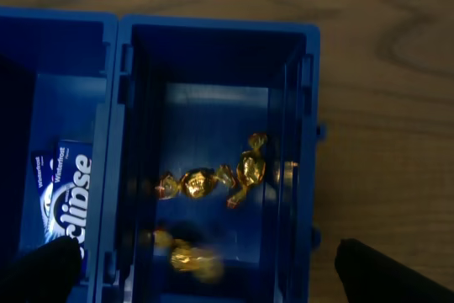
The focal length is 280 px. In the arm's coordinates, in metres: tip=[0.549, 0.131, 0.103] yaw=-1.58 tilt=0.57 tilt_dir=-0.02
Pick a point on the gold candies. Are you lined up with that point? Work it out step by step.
Gold candies: pixel (205, 182)
Going straight down, the gripper lands at: (211, 204)
Error right in the image ≈ -0.005 m
Error up in the image ≈ 0.017 m
Image right, in the arm's axes = (cos(yaw), sin(yaw)) = (cos(-1.58), sin(-1.58)) = (-0.009, -1.000)
Image up, in the arm's axes = (-sin(yaw), cos(yaw)) = (1.000, -0.009)
Move = error right * image right + error up * image up = -0.005 * (-0.009, -1.000) + 0.017 * (1.000, -0.009) = (0.017, 0.005) m
New position = tip + move = (0.549, 0.131) + (0.017, 0.005) = (0.566, 0.136) m
Length of the move = sqrt(0.017^2 + 0.005^2) = 0.018 m
Lined up (within 0.02 m)? 0.018 < 0.02, so yes
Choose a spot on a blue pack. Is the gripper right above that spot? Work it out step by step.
Blue pack: pixel (65, 198)
Going straight down, the gripper lands at: (211, 204)
Error right in the image ≈ -0.086 m
Error up in the image ≈ 0.007 m
Image right, in the arm's axes = (cos(yaw), sin(yaw)) = (cos(-1.58), sin(-1.58)) = (-0.009, -1.000)
Image up, in the arm's axes = (-sin(yaw), cos(yaw)) = (1.000, -0.009)
Move = error right * image right + error up * image up = -0.086 * (-0.009, -1.000) + 0.007 * (1.000, -0.009) = (0.008, 0.086) m
New position = tip + move = (0.549, 0.131) + (0.008, 0.086) = (0.557, 0.217) m
Length of the move = sqrt(0.008^2 + 0.086^2) = 0.086 m
Lined up (within 0.02 m)? 0.086 >= 0.02, so no
